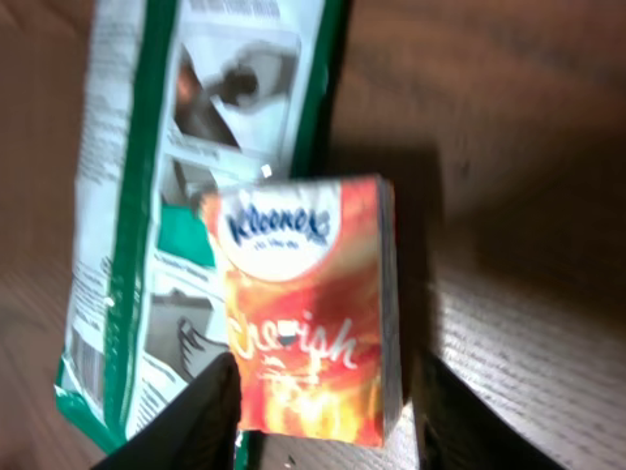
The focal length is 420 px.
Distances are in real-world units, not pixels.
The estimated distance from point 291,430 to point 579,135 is 0.107 metres.
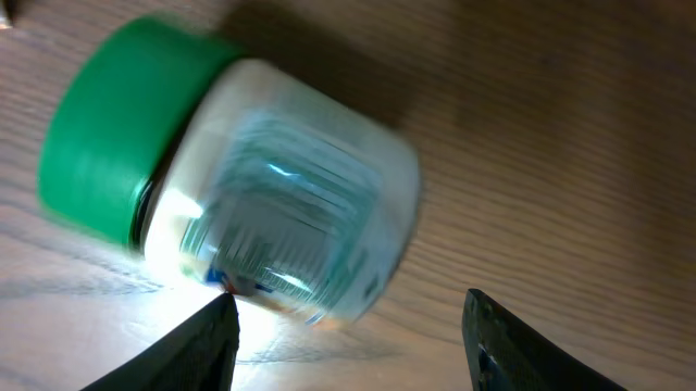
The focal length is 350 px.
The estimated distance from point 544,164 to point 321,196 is 0.113 metres.
